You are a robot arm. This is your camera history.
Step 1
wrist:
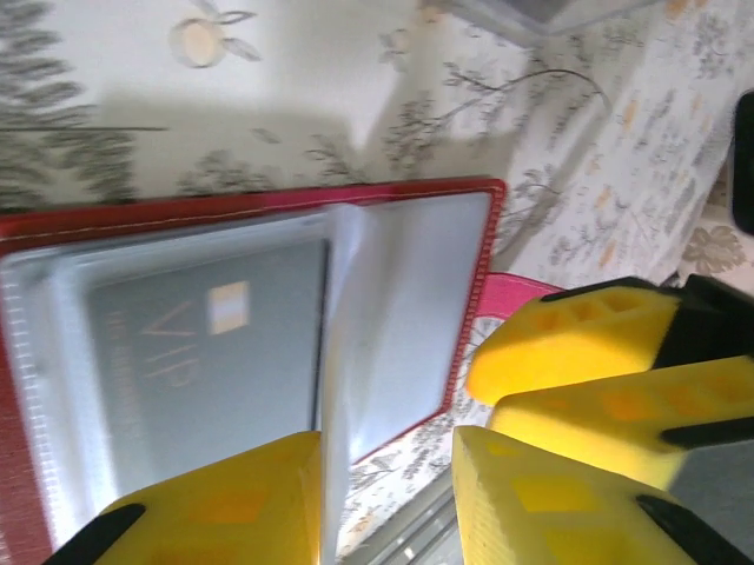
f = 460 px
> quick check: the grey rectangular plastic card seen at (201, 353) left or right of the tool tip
left
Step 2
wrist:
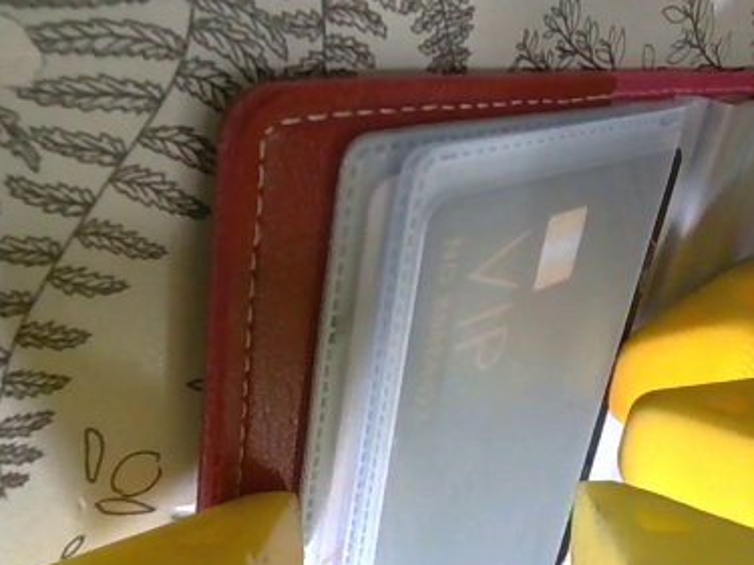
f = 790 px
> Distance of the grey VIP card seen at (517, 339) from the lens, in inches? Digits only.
4.2
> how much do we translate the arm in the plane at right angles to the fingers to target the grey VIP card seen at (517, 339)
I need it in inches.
0.4 right and 0.5 up
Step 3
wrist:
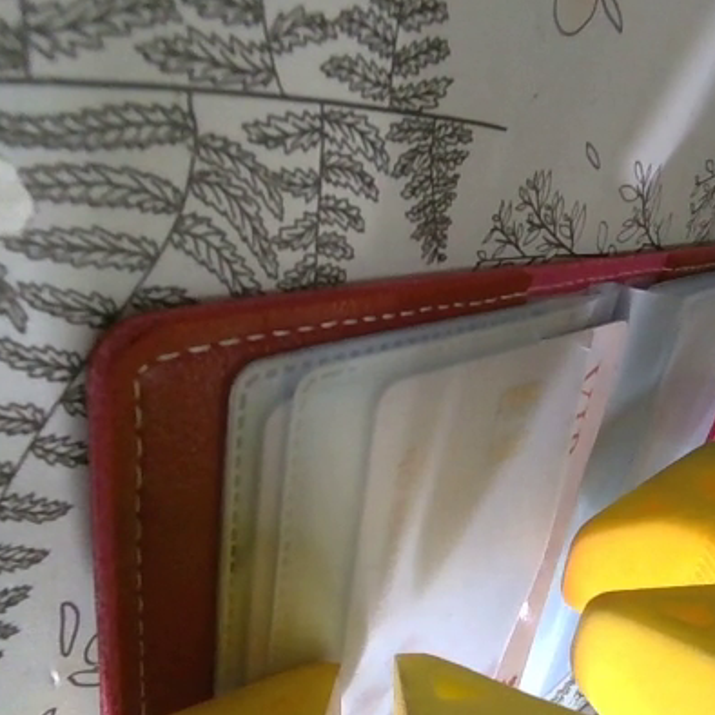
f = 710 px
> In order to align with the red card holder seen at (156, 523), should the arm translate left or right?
left
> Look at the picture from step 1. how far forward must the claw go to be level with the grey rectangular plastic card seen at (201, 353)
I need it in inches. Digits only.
0.5
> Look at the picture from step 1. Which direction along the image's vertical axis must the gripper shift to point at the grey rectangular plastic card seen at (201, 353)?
up
